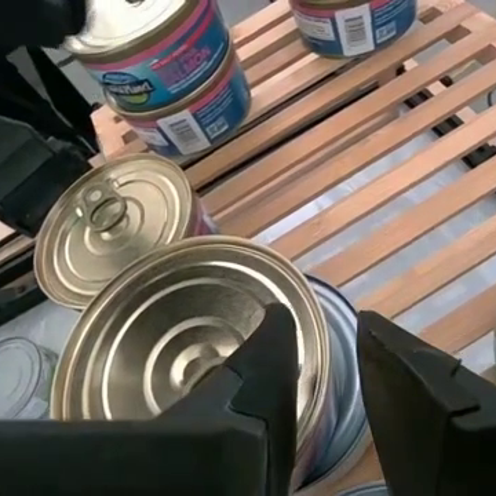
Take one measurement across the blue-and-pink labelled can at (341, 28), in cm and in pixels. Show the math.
Actual span ~ 6.8 cm
Edge pixels: (299, 28), (408, 28)
Span in the image = 408 - 299 = 109 px
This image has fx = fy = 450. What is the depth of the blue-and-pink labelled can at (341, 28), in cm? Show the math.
Distance = focal length * actual span / span in the image = 450 * 6.8 / 109 = 28.1 cm
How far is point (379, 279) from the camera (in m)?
0.212
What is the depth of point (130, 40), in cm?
21.5
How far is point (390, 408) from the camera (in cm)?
8.4
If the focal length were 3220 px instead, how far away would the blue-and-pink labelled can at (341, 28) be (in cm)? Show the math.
Distance = focal length * actual span / span in the image = 3220 * 6.8 / 109 = 200.9 cm
